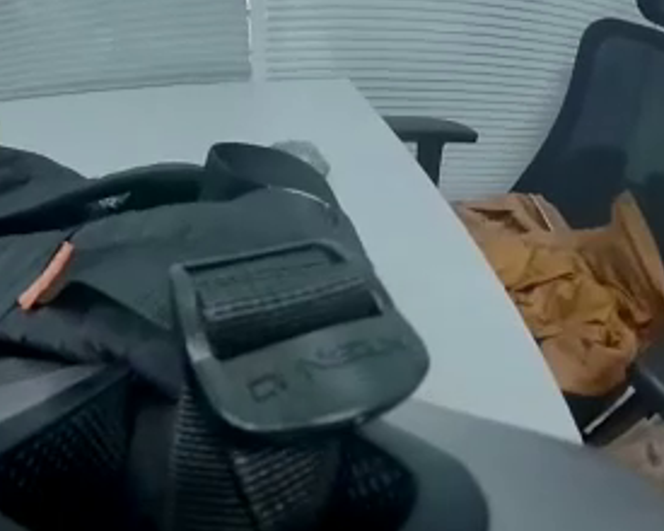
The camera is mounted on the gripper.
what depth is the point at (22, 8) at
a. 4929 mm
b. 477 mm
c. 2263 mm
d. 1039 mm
b
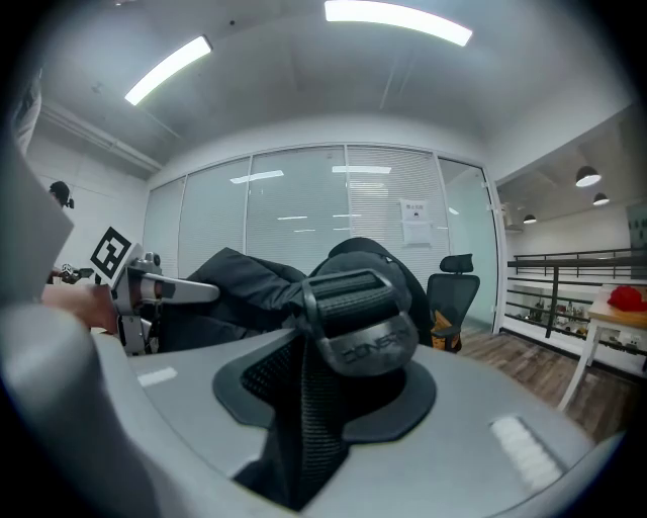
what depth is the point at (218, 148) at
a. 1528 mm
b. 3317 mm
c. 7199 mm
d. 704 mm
a
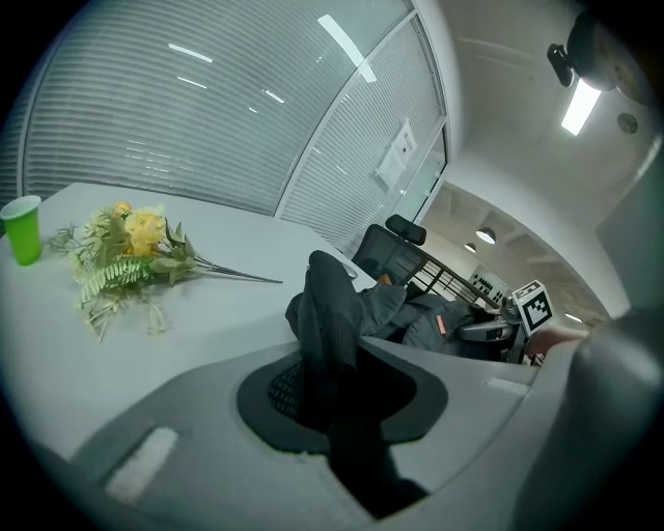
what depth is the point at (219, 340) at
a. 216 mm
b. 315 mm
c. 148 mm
c
